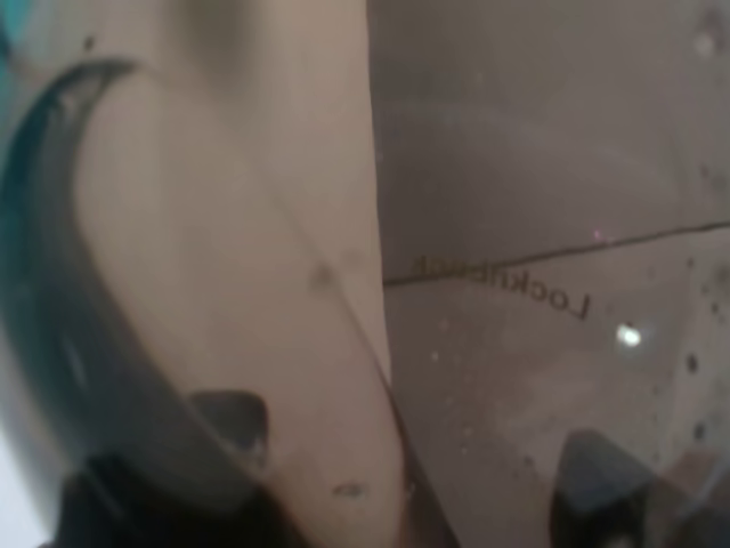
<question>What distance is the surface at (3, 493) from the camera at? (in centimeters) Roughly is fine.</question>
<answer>~17 centimeters</answer>
